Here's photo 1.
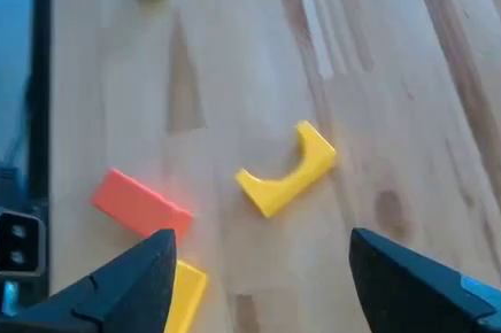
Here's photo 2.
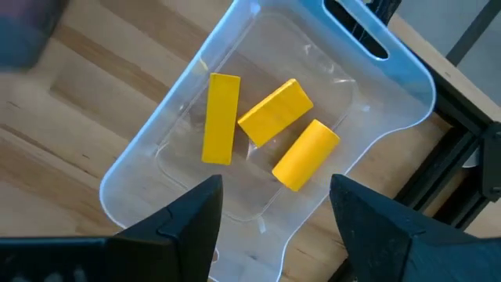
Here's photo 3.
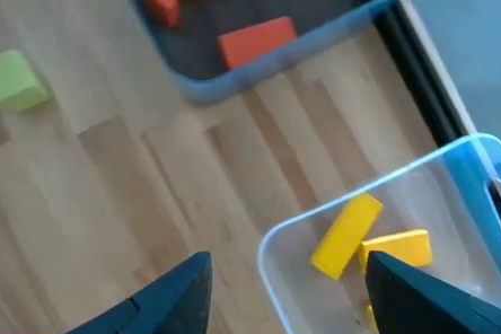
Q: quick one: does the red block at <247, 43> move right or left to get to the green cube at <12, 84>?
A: left
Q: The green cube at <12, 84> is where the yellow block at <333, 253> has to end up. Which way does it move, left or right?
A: left
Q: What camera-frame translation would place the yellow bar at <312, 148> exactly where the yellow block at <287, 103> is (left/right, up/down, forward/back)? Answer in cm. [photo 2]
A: left 2.1, up 3.9, back 0.4
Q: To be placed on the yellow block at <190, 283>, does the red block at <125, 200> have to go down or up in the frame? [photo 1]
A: down
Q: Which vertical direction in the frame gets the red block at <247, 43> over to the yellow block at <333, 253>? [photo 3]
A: down
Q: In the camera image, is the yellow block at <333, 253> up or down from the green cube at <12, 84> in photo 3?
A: down
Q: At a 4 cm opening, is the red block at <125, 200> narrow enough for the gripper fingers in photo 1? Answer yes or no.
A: yes
